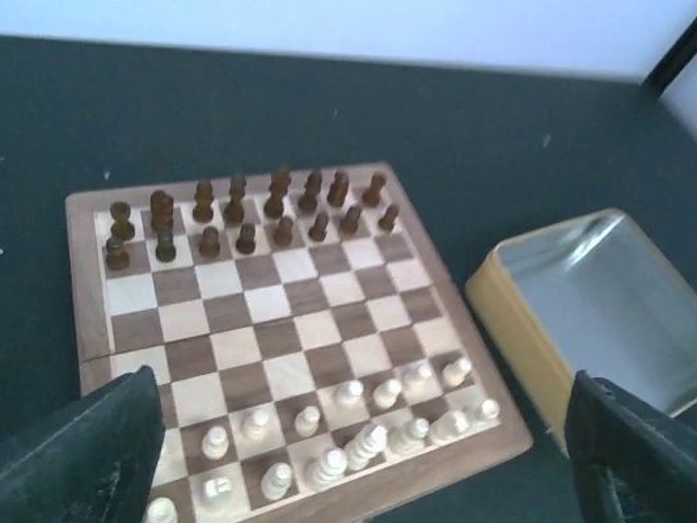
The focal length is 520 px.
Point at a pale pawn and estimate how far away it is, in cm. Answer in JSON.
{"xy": [277, 479], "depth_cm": 30.5}
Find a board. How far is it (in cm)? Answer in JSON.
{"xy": [239, 333], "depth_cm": 36.5}
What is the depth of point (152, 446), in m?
0.089
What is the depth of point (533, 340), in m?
0.410
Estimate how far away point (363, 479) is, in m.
0.330
